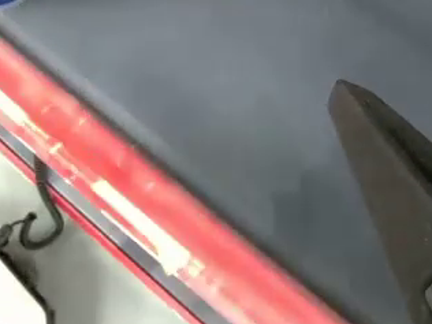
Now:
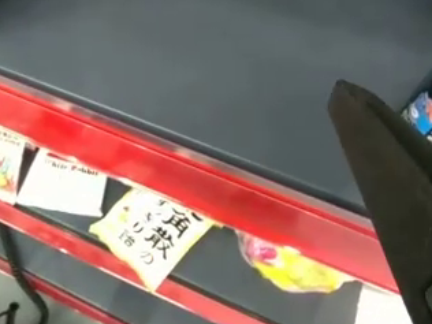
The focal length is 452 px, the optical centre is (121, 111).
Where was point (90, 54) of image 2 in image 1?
[167, 64]
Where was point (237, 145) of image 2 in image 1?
[333, 264]
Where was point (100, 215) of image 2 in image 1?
hidden
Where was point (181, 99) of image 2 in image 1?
[273, 169]
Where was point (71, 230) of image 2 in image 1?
hidden
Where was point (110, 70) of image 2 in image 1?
[187, 97]
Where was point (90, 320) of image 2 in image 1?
[99, 245]
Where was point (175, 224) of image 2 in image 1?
hidden
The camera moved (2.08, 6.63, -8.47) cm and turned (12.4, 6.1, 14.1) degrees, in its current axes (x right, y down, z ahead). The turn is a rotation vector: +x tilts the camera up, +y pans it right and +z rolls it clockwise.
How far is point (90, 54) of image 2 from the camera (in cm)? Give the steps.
Match in image 1: (167, 64)
Lens distortion: small
With the camera's turn undone = (167, 64) rotated by (-12.4, -6.1, -14.1) degrees = (118, 157)
Shift in y = 157 - 54 = 103 px
Pixels from centre = 157 - 111 = 46 px
Depth = (focal length * move down - pixels from centre * move ahead) / shift = (452 * 6.63 - 46 * (-8.47)) / 103 = (2996.76 - (-389.62)) / 103 = 3386.38 / 103 = 32.9 cm
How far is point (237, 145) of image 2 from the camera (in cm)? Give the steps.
Match in image 1: (333, 264)
Lens distortion: small
With the camera's turn undone = (333, 264) rotated by (-12.4, -6.1, -14.1) degrees = (336, 316)
Shift in y = 316 - 145 = 171 px
Pixels from centre = 316 - 111 = 205 px
Depth = (focal length * move down - pixels from centre * move ahead) / shift = (452 * 6.63 - 205 * (-8.47)) / 171 = (2996.76 - (-1736.35)) / 171 = 4733.11 / 171 = 27.7 cm
